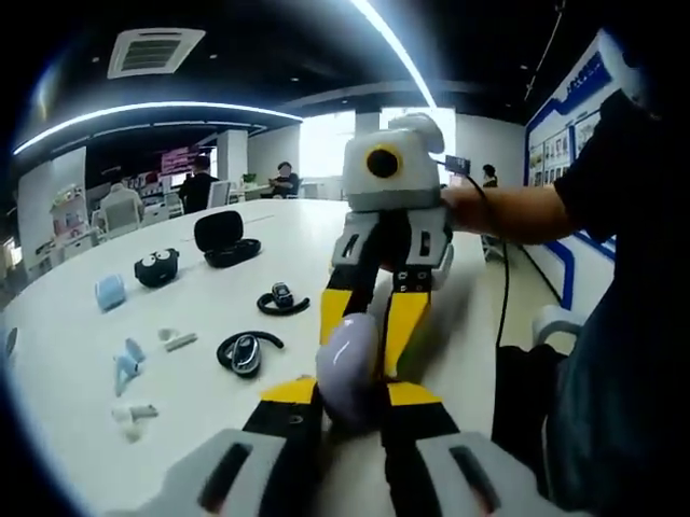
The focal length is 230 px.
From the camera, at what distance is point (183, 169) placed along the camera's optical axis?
86.73 inches

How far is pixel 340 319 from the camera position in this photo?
0.13 metres

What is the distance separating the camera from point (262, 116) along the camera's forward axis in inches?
171.96

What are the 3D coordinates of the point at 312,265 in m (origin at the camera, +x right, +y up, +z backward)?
(-0.049, 0.007, -0.293)

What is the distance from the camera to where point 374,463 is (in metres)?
0.08

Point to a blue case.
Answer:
[110, 291]

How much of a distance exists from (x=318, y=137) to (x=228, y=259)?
18.289ft

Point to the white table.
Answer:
[66,346]

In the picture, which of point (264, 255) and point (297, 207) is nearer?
point (264, 255)

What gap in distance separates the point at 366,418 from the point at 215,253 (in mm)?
295

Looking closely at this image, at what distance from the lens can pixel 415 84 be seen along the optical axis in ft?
9.38

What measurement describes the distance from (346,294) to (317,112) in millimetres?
5768

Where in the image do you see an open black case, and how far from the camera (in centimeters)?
(225, 234), 31.5 centimeters

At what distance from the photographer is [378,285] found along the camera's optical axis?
0.796 ft

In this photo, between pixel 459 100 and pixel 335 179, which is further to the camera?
pixel 335 179

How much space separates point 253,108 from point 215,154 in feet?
8.13

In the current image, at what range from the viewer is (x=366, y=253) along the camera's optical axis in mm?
161

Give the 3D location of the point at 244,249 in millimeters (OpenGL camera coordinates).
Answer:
(-155, 32, -308)

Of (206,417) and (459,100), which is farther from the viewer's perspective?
(459,100)

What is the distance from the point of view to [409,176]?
15.1 centimetres

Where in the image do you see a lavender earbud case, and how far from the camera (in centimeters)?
(347, 365), 8.5 centimeters
